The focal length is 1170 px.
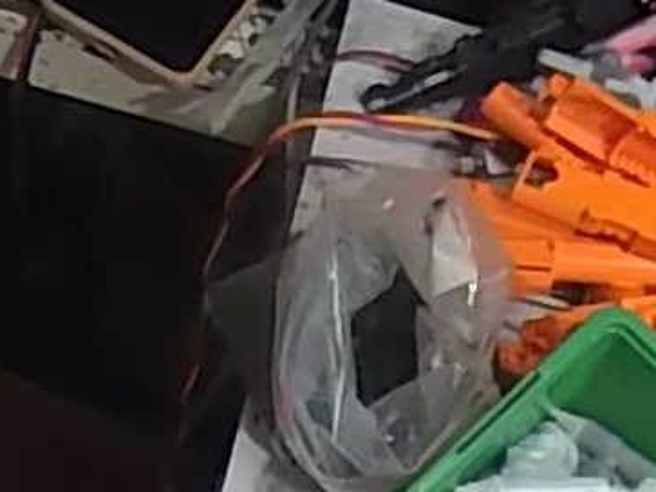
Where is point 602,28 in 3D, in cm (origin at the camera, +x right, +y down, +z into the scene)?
(11.1, -8.8, 50.3)

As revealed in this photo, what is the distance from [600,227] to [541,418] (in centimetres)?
7.2

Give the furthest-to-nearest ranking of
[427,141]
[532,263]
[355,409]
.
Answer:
[427,141], [532,263], [355,409]

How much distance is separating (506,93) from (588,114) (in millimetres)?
34

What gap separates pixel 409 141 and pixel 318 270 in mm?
113

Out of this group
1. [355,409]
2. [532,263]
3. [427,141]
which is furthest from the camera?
[427,141]

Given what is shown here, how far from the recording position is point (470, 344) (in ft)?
1.271

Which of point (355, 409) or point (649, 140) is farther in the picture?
point (649, 140)

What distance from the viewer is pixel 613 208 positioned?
439mm

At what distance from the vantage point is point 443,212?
38.6 centimetres

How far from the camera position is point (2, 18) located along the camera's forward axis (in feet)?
1.680

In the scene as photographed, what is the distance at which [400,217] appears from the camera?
15.59 inches

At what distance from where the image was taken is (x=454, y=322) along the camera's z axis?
1.277ft

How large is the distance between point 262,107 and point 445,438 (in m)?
0.207

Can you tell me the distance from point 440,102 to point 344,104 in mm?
40

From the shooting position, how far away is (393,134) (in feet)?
1.579

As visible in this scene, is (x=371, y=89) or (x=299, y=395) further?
(x=371, y=89)

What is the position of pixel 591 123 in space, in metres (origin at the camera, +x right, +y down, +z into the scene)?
(0.096, -0.044, 0.450)

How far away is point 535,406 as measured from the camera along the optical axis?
0.416m

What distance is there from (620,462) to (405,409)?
74 mm

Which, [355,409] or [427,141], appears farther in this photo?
[427,141]

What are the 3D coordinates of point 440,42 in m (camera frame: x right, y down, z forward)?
(0.046, -0.085, 0.511)

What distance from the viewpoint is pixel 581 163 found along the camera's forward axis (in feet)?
1.477
